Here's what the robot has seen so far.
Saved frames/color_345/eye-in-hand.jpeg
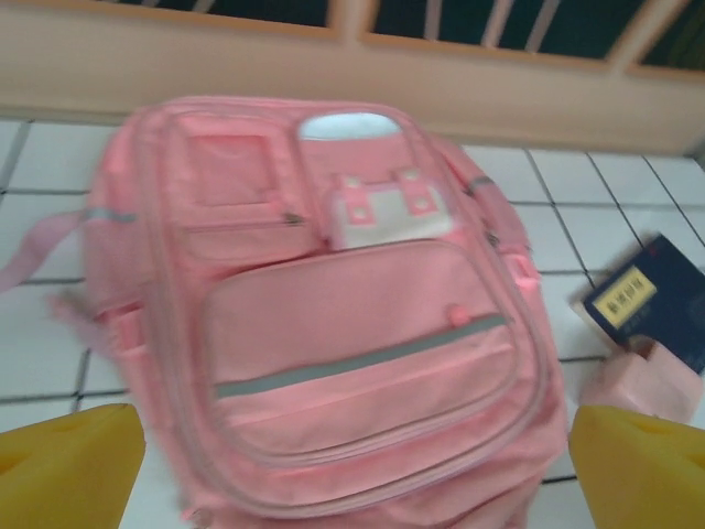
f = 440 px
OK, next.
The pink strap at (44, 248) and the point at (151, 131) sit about 140mm from each other.
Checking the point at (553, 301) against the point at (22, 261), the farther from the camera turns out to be the point at (553, 301).
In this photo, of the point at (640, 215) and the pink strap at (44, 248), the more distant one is the point at (640, 215).
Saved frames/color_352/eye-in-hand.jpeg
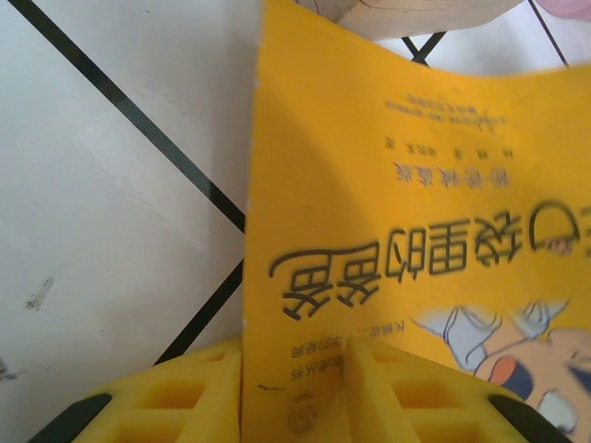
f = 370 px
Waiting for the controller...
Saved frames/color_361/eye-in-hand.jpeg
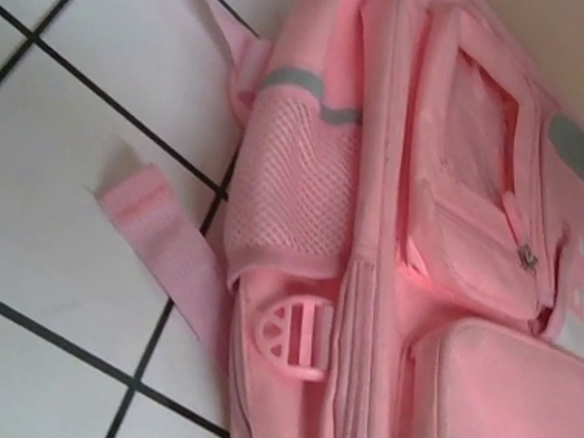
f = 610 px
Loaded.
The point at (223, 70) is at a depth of 318mm.
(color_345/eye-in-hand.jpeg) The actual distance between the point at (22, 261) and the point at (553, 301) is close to 506mm.
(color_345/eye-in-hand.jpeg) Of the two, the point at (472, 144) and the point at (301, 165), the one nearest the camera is the point at (301, 165).
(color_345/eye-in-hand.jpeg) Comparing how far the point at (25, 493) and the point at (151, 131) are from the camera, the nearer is the point at (25, 493).
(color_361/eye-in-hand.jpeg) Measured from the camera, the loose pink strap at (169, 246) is 251mm away.
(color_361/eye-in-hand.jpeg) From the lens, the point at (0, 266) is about 212mm away.
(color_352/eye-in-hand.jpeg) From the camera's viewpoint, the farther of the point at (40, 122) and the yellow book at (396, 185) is the yellow book at (396, 185).
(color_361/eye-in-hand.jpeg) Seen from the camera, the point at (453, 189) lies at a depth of 292mm.
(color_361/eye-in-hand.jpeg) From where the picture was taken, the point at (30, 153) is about 233mm away.
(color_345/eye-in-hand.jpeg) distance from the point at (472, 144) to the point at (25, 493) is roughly 588mm
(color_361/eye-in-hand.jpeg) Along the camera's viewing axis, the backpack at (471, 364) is 263mm out.
